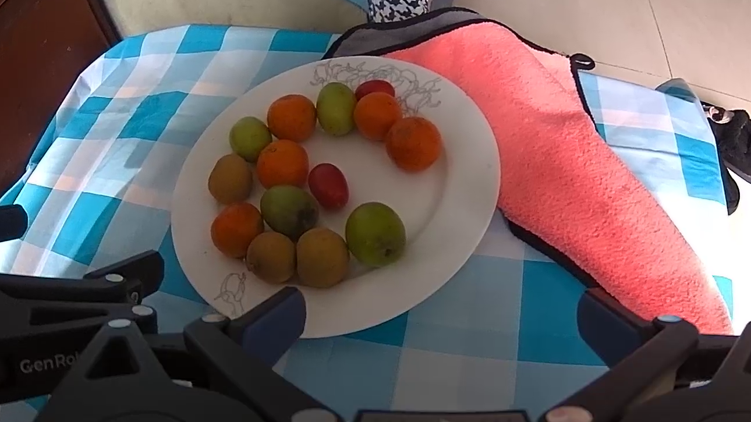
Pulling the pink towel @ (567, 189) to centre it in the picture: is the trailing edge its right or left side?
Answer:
right
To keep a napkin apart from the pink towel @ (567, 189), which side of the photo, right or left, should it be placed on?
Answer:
left
